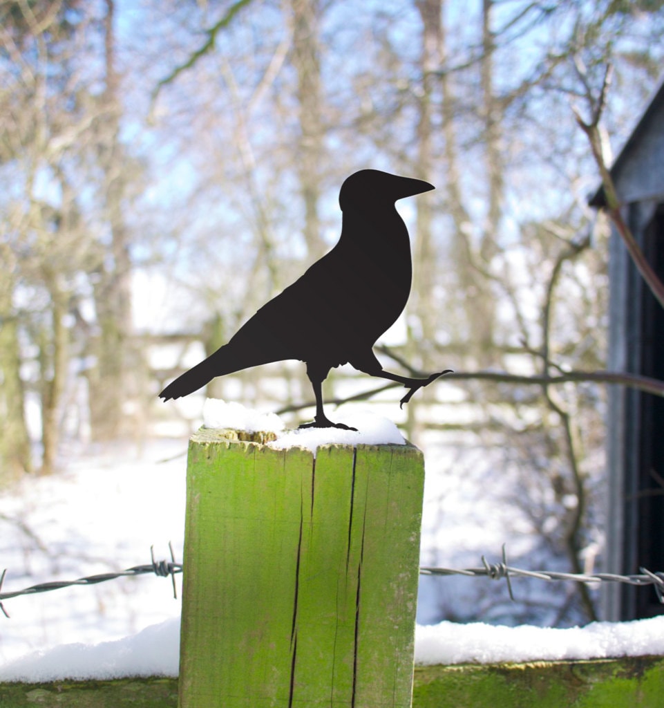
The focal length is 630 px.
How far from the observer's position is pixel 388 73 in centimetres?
816

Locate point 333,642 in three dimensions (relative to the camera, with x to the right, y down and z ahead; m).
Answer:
(0.00, 0.40, 0.87)

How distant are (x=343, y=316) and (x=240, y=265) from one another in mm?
10124

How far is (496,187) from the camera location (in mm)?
7113

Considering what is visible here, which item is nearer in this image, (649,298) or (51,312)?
(649,298)

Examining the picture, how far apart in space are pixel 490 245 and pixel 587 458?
9.57 feet

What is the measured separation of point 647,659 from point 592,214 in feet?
15.0

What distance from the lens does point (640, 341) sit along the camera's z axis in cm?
375

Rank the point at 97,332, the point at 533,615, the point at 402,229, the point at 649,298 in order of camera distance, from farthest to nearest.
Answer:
the point at 97,332 > the point at 533,615 > the point at 649,298 > the point at 402,229

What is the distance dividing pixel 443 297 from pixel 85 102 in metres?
6.25

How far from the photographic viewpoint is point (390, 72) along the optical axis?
8156mm

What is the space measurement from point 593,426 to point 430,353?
3.10 m

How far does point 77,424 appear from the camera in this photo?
9.93 meters

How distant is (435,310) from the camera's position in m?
10.1

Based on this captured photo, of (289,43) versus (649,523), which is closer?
(649,523)

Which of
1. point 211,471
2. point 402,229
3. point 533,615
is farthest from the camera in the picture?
point 533,615

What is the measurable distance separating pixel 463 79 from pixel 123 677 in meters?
7.79

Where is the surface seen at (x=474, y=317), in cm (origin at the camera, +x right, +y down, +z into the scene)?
(202, -52, 888)

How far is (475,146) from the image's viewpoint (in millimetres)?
7398

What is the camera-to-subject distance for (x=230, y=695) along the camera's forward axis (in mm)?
870

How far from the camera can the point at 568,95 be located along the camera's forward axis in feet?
17.9

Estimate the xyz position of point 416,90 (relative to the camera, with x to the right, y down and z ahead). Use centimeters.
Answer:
(95, -294, 701)

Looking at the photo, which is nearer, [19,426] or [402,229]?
[402,229]
